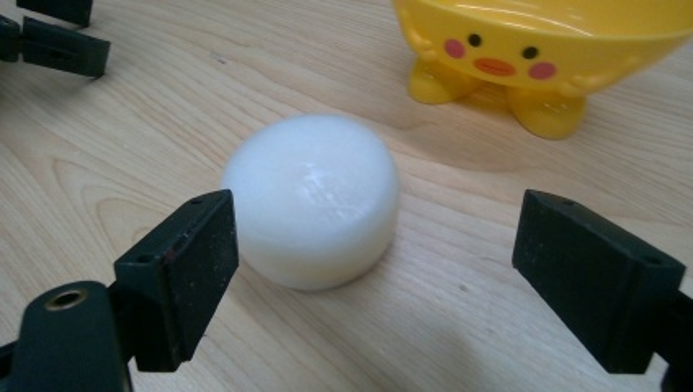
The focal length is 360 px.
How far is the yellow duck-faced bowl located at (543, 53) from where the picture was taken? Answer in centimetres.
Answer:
~13.2 cm
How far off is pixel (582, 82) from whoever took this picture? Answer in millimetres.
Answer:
~138 mm
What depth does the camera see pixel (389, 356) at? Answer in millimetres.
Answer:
~122 mm
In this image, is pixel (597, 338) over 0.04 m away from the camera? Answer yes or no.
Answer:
yes
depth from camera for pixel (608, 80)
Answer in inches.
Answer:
~5.3 in
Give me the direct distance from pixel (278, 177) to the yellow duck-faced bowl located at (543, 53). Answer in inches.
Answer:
~4.3 in
